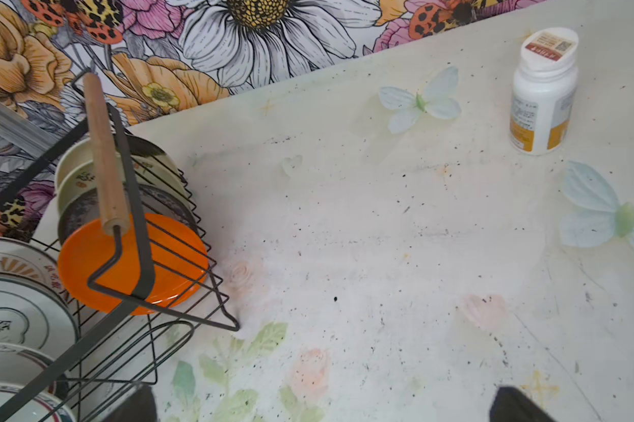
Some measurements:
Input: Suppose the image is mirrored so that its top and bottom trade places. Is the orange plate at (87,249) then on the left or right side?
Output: Left
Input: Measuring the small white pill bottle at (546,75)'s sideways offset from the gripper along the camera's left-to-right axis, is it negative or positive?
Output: Positive
